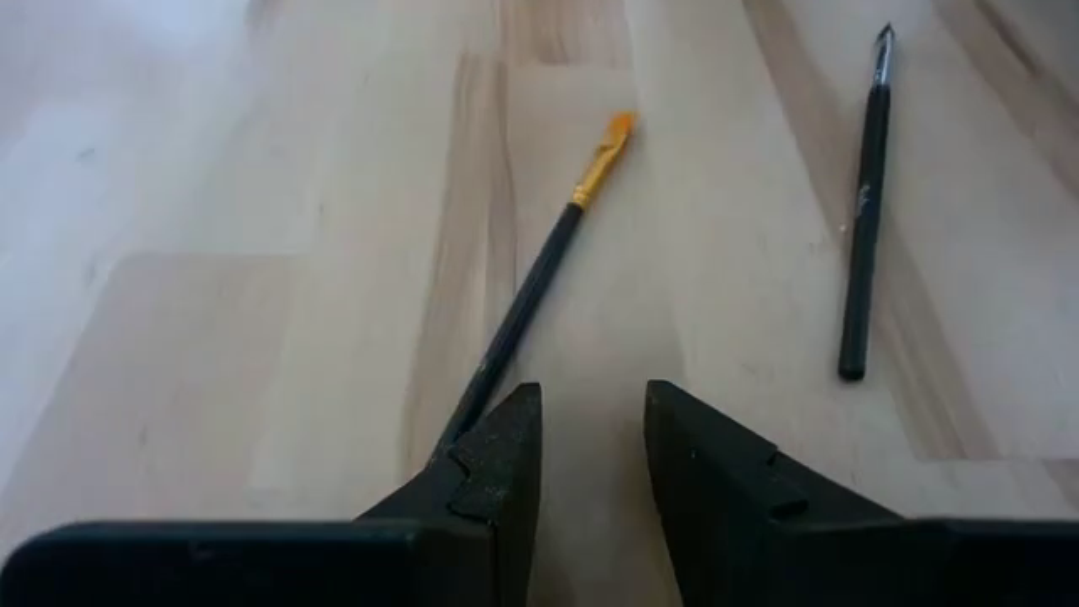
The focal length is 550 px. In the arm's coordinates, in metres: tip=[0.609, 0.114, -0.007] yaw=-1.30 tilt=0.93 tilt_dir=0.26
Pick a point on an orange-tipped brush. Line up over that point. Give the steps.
Orange-tipped brush: at (540, 277)
Spot straight below the gripper: (592, 412)
Error right in the image ≈ -0.011 m
Error up in the image ≈ 0.032 m
Image right, in the arm's axes = (cos(yaw), sin(yaw)) = (cos(-1.30), sin(-1.30)) = (0.267, -0.964)
Image up, in the arm's axes = (-sin(yaw), cos(yaw)) = (0.964, 0.267)
Move = error right × image right + error up × image up = -0.011 × (0.267, -0.964) + 0.032 × (0.964, 0.267) = (0.028, 0.019) m
Goal = tip + move = (0.609, 0.114) + (0.028, 0.019) = (0.637, 0.133) m
Length of the move = √(0.028² + 0.019²) = 0.034 m
Lined up before the move (within 0.02 m)? 0.034 ≥ 0.02, so no
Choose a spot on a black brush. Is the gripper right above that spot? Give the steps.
Black brush: at (865, 201)
Spot straight below the gripper: (592, 412)
Error right in the image ≈ 0.075 m
Error up in the image ≈ 0.058 m
Image right, in the arm's axes = (cos(yaw), sin(yaw)) = (cos(-1.30), sin(-1.30)) = (0.267, -0.964)
Image up, in the arm's axes = (-sin(yaw), cos(yaw)) = (0.964, 0.267)
Move = error right × image right + error up × image up = 0.075 × (0.267, -0.964) + 0.058 × (0.964, 0.267) = (0.076, -0.057) m
Goal = tip + move = (0.609, 0.114) + (0.076, -0.057) = (0.685, 0.057) m
Length of the move = √(0.076² + (-0.057)²) = 0.095 m
Lined up (within 0.02 m)? 0.095 ≥ 0.02, so no
